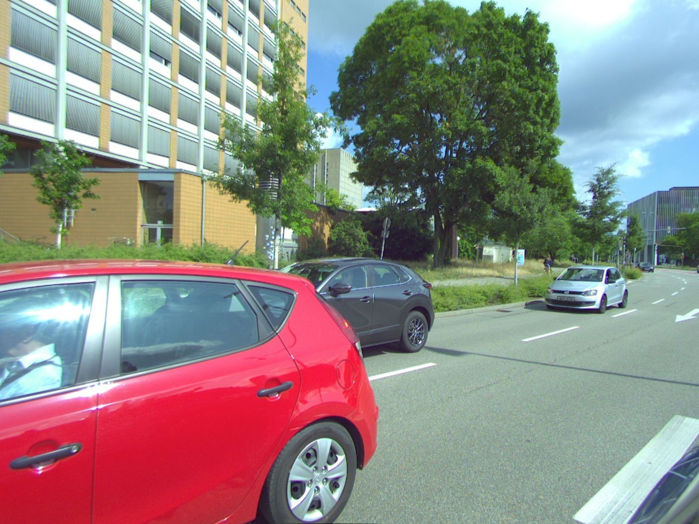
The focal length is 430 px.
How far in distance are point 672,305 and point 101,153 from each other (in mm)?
33169

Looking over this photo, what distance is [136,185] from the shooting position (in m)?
21.4

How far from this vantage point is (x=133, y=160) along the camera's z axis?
32.4 m

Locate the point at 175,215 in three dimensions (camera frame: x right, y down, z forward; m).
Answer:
(-8.53, -2.18, 20.91)

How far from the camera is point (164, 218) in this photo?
23333 millimetres

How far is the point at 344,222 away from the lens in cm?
3648

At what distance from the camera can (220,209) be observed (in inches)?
925

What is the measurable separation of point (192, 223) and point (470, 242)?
167ft

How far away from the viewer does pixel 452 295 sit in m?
13.9

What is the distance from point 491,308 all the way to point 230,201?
864 centimetres

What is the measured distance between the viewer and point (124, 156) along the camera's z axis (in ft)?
104

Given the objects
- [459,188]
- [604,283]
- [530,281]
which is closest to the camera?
[604,283]

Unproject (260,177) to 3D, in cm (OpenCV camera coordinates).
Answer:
(-182, -167, 879)

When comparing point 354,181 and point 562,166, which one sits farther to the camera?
point 354,181

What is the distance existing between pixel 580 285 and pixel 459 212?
13.7m

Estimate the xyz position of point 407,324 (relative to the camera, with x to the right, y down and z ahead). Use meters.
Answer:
(0.94, 0.97, 7.11)

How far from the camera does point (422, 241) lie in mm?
39906

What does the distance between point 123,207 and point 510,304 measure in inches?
734

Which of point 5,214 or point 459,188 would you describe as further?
point 459,188

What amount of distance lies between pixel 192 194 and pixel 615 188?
2340 cm

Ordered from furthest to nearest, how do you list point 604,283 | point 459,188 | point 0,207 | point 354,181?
1. point 354,181
2. point 459,188
3. point 0,207
4. point 604,283

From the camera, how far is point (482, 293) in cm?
1429

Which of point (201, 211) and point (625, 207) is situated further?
point (625, 207)
